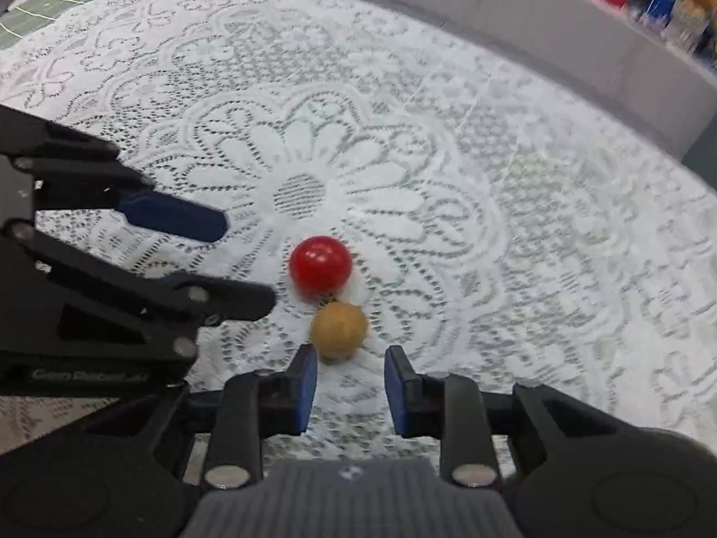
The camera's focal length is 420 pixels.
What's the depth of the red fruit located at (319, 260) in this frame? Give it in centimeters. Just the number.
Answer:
20.5
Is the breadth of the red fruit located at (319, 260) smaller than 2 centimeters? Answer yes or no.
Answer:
no
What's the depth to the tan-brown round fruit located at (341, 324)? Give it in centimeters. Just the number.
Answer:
18.9
